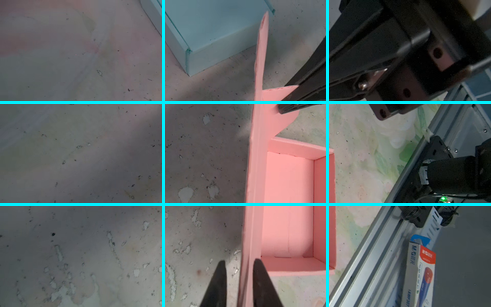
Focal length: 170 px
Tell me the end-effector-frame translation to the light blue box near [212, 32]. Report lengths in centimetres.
3.0 to the left / 13.3 up / 20.6 forward
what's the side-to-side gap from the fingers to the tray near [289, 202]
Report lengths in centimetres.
7.9 to the right
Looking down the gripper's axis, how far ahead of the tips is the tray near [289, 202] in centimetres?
14.7
